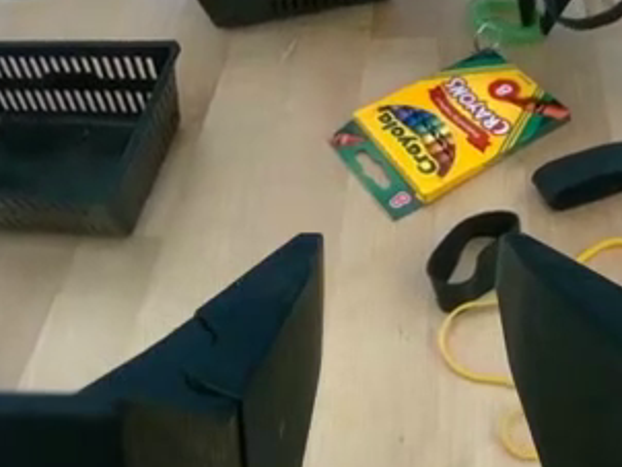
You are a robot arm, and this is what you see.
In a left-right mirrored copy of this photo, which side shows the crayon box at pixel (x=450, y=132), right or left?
left

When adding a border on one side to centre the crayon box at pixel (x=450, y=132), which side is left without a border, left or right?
left

